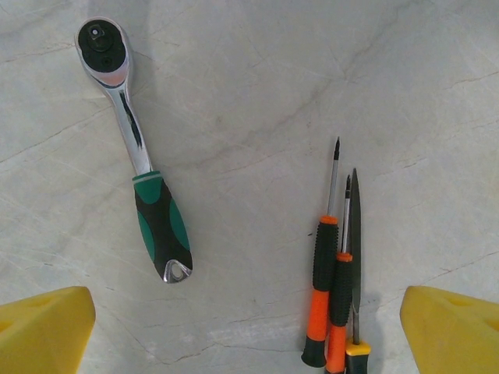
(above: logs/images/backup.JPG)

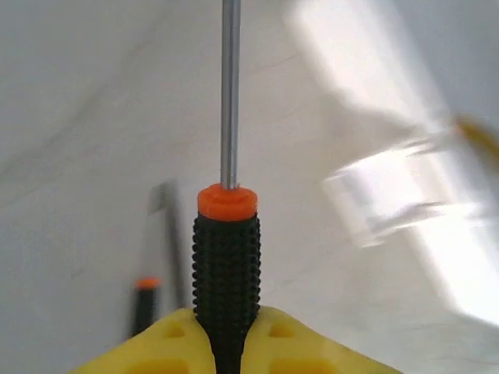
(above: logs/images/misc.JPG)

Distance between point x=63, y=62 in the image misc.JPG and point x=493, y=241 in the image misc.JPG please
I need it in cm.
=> 31.1
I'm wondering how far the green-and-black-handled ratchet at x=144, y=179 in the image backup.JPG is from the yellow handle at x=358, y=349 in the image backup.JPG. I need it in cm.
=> 17.2
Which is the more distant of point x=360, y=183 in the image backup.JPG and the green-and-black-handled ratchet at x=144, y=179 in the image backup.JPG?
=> point x=360, y=183 in the image backup.JPG
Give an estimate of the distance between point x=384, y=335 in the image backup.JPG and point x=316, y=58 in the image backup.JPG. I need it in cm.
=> 19.0
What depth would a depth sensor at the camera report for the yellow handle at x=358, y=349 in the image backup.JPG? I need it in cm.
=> 19.7
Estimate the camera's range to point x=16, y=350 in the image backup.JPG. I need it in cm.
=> 6.3
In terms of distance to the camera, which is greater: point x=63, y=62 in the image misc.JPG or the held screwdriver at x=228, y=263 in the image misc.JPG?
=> point x=63, y=62 in the image misc.JPG
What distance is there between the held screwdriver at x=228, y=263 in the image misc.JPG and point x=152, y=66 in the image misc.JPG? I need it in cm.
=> 17.5
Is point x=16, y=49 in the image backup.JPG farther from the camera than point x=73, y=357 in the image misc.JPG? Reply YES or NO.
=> NO.
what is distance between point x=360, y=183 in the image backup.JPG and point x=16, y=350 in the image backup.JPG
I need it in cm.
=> 18.7
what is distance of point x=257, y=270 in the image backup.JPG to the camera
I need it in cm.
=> 19.7
